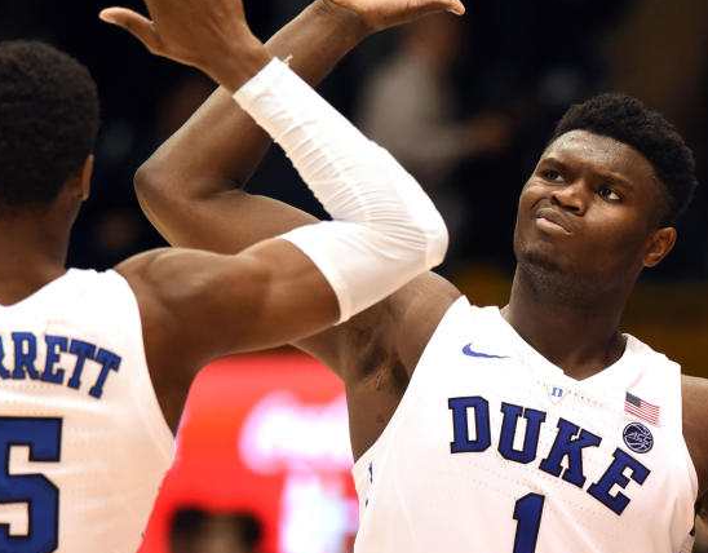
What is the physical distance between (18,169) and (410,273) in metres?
0.99

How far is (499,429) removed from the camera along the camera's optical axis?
916 centimetres

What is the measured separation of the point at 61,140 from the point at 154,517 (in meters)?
15.7

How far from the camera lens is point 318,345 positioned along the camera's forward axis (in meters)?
9.90

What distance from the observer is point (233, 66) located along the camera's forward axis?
344 inches

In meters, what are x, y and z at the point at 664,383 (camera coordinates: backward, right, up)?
(-9.49, 0.72, -0.25)

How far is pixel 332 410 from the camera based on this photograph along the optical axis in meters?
23.6

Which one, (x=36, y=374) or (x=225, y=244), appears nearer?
(x=36, y=374)

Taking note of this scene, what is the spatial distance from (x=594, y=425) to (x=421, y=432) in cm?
39

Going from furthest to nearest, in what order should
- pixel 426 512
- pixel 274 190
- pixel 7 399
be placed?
pixel 274 190, pixel 426 512, pixel 7 399

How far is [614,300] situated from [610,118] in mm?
419

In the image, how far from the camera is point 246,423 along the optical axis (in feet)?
78.1

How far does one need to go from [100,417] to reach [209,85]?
53.3 feet

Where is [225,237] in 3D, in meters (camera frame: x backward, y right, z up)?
(-9.43, -0.29, 0.09)

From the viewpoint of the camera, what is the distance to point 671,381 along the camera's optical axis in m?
9.49

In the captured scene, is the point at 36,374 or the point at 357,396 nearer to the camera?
the point at 36,374

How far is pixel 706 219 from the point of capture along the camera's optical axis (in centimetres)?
2275

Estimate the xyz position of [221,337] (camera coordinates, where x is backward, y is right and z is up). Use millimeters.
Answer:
(-8071, -260, -120)

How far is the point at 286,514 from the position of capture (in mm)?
23658

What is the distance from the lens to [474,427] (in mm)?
9167

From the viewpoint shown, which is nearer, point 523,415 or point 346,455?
point 523,415

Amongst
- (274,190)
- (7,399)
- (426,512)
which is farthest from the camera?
(274,190)

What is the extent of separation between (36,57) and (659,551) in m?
2.08
